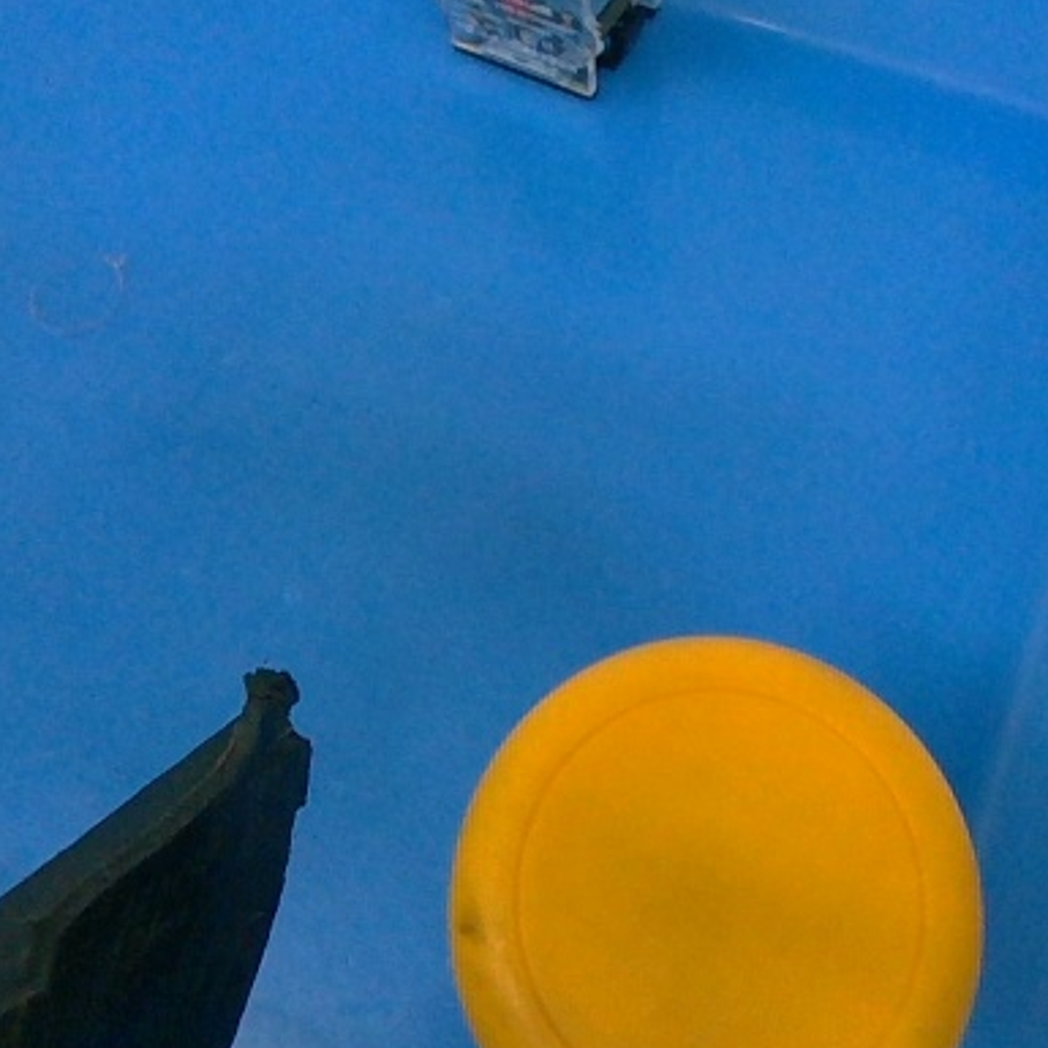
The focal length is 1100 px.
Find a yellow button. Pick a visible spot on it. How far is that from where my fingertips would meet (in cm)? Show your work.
Where the fingertips would meet: at (741, 742), depth ≈ 10.1 cm
Yellow button: at (717, 880), depth ≈ 7.6 cm
Ahead = object depth - fingertip depth = 7.6 - 10.1 = -2.5 cm
Right of the fingertips ≈ -0.4 cm
Down from the fingertips ≈ 0.4 cm
Straight-line distance = sqrt(ahead^2 + right^2 + down^2) = sqrt((-2.5)^2 + (-0.4)^2 + 0.4^2) = 2.6 cm
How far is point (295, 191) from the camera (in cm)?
19.8
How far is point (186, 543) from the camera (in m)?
0.168
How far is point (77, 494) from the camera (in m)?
0.172
